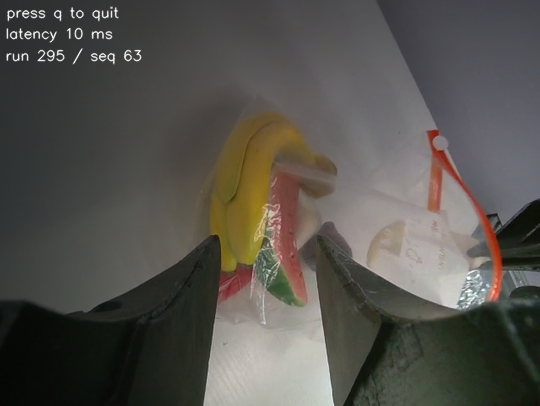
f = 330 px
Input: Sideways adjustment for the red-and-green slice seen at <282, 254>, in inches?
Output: right by 0.5
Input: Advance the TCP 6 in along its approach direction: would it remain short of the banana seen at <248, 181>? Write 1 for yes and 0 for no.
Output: 0
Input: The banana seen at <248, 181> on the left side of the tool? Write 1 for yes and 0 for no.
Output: 1
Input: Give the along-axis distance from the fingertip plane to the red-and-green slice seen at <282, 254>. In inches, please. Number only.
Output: 2.5
